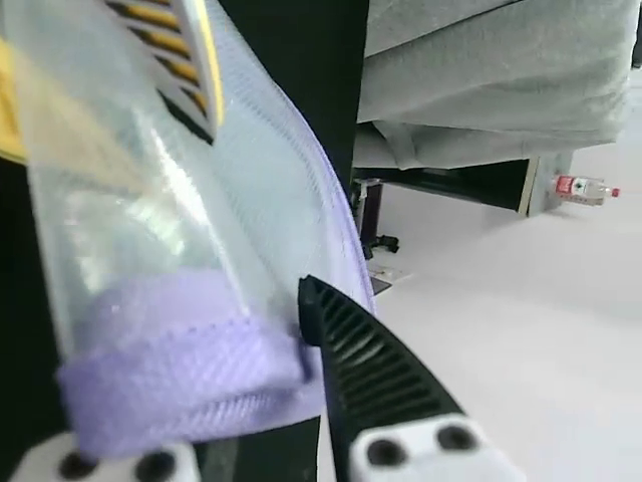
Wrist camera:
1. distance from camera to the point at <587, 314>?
~127.7 cm
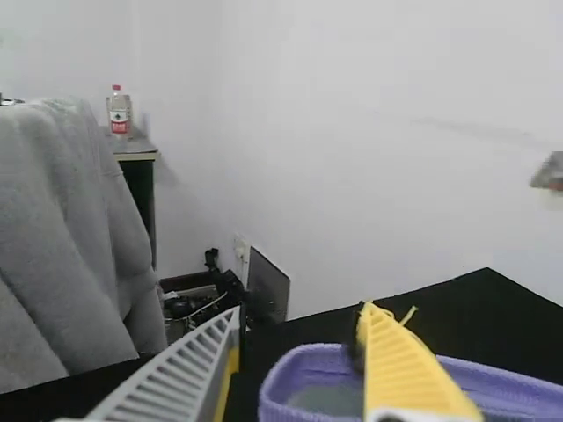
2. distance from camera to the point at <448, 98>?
~66.1 cm
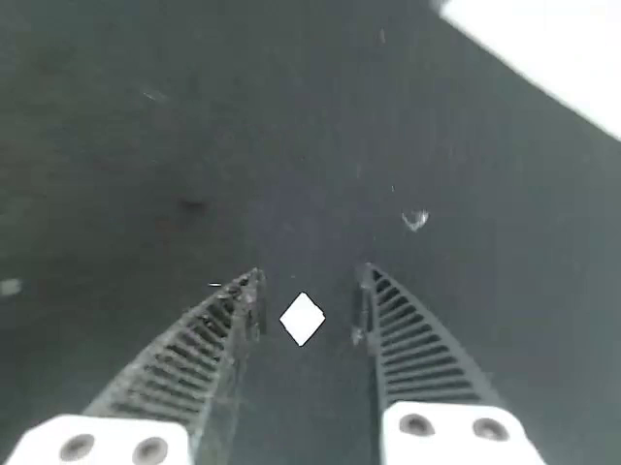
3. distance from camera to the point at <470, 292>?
~31.0 cm
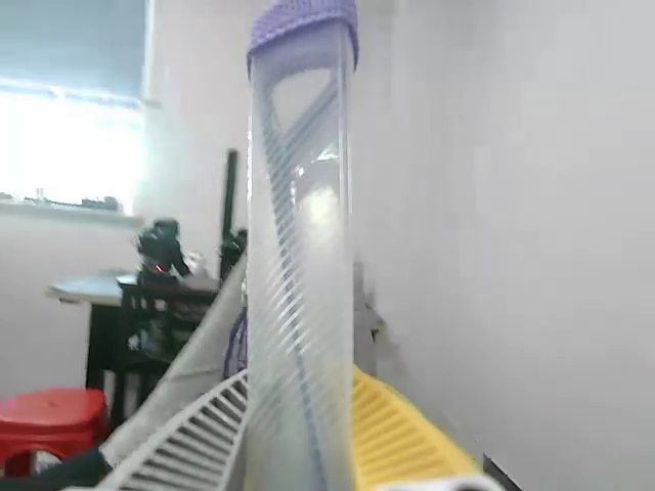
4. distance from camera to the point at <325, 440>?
~12.1 cm
